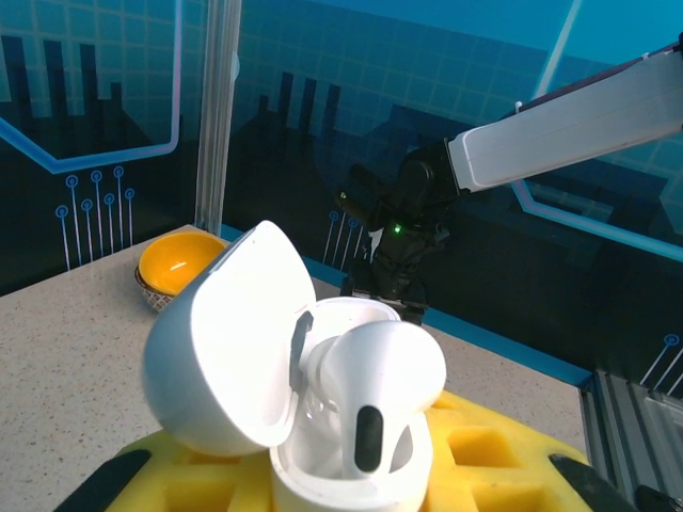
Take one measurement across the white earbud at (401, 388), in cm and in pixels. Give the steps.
True size ≈ 1.6 cm
Edge pixels: (338, 412), (445, 372)
Size in the image = sqrt((445 - 338)^2 + (412 - 372)^2) = 114 px
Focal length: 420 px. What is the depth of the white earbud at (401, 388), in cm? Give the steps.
Depth = focal length * true size / size in the image = 420 * 1.6 / 114 = 5.9 cm
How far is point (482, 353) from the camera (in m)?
0.607
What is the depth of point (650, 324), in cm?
58.2
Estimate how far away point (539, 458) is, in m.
0.061
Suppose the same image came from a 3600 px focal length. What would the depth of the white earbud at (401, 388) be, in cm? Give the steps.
Depth = focal length * true size / size in the image = 3600 * 1.6 / 114 = 50.5 cm
